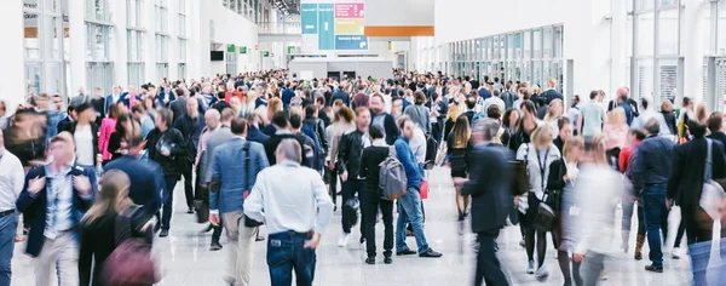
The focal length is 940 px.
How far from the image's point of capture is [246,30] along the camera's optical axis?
6488 cm

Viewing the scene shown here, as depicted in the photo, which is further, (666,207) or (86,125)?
(86,125)

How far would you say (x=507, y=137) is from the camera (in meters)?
12.1

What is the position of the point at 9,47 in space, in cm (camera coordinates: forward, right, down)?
(1867, -700, -188)

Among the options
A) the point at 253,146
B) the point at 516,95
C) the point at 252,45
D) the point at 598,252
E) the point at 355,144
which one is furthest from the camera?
the point at 252,45

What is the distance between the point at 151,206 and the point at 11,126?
4937 mm

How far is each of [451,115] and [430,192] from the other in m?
1.47

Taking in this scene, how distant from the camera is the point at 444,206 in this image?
14156 mm

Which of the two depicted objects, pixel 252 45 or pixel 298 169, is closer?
pixel 298 169

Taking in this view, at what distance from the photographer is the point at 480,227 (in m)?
7.59

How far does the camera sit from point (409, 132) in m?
10.8

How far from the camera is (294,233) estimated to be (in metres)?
6.93

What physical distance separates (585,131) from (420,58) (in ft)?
182

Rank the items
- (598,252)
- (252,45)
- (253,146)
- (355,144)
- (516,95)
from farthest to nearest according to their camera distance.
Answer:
(252,45) → (516,95) → (355,144) → (253,146) → (598,252)

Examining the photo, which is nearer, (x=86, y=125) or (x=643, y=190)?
(x=643, y=190)

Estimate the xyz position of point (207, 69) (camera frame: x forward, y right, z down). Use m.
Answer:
(44.94, -7.41, -3.49)

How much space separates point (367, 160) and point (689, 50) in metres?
9.76

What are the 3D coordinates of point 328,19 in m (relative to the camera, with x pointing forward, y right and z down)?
(46.06, -1.68, -6.00)

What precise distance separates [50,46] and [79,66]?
2.11 m

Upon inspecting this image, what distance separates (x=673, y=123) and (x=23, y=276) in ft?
30.4

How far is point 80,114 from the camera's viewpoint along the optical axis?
11172mm

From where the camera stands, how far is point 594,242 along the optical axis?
22.9 ft

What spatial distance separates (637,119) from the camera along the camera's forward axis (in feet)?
44.2
